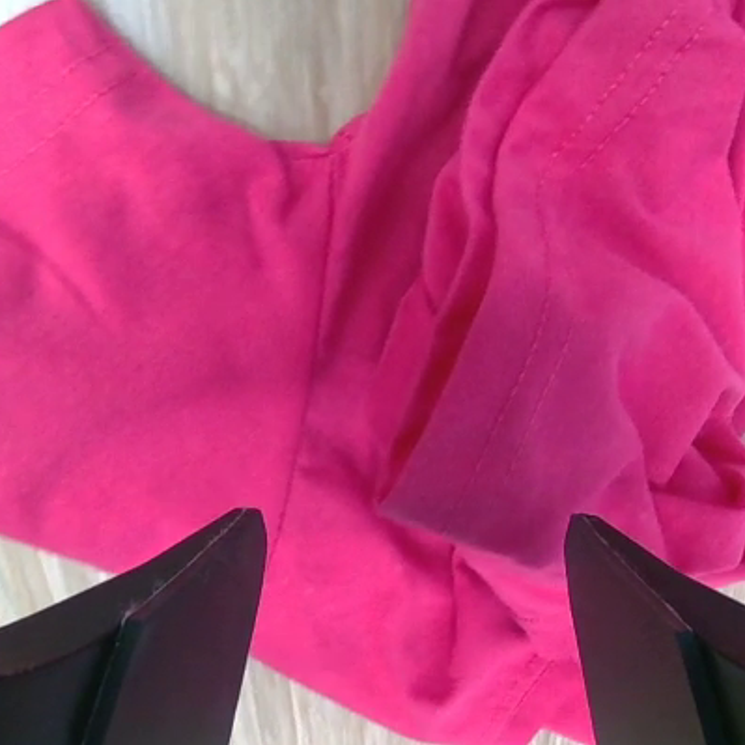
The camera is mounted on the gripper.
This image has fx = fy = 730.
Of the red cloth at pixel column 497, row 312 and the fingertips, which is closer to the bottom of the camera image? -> The fingertips are closer to the bottom edge than the red cloth at pixel column 497, row 312.
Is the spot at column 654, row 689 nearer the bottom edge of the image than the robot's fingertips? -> Yes.
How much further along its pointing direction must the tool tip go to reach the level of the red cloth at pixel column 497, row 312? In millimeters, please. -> 33 mm ahead.
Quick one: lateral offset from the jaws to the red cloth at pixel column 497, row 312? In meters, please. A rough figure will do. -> Estimate: 0.02 m to the right.
